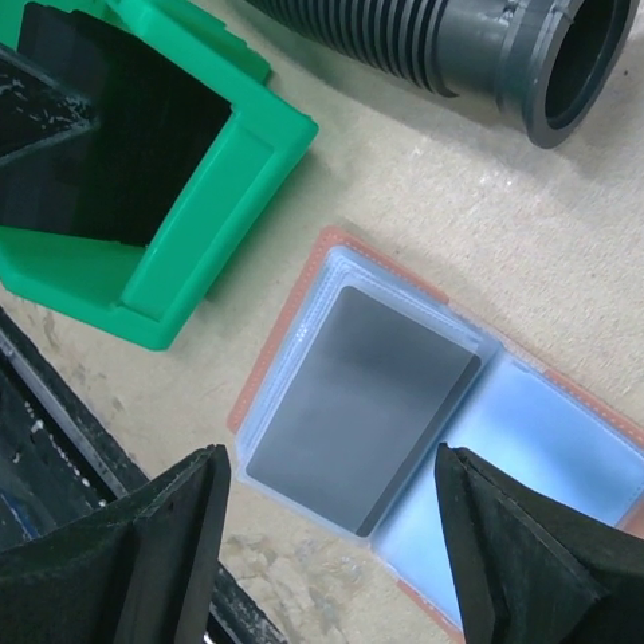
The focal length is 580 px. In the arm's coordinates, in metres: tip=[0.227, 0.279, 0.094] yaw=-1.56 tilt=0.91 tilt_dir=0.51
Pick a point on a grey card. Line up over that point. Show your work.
Grey card: at (364, 389)
Where the gripper would land: (431, 398)
Gap right in the image ≈ -0.023 m
Gap up in the image ≈ 0.002 m
Image right, in the arm's axes = (cos(yaw), sin(yaw)) = (cos(-1.56), sin(-1.56)) = (0.011, -1.000)
Image up, in the arm's axes = (-sin(yaw), cos(yaw)) = (1.000, 0.011)
Move = gap right × image right + gap up × image up = -0.023 × (0.011, -1.000) + 0.002 × (1.000, 0.011) = (0.002, 0.023) m
Goal = tip + move = (0.227, 0.279) + (0.002, 0.023) = (0.229, 0.302) m
Distance to move = √(0.002² + 0.023²) = 0.023 m
Already lined up (within 0.02 m)? 0.023 ≥ 0.02, so no
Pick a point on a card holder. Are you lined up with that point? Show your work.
Card holder: at (566, 443)
Where the gripper would land: (431, 398)
Gap right in the image ≈ 0.044 m
Gap up in the image ≈ -0.011 m
Image right, in the arm's axes = (cos(yaw), sin(yaw)) = (cos(-1.56), sin(-1.56)) = (0.011, -1.000)
Image up, in the arm's axes = (-sin(yaw), cos(yaw)) = (1.000, 0.011)
Move = gap right × image right + gap up × image up = 0.044 × (0.011, -1.000) + (-0.011) × (1.000, 0.011) = (-0.011, -0.044) m
Goal = tip + move = (0.227, 0.279) + (-0.011, -0.044) = (0.216, 0.235) m
Distance to move = √((-0.011)² + (-0.044)²) = 0.045 m
Lined up (within 0.02 m)? 0.045 ≥ 0.02, so no
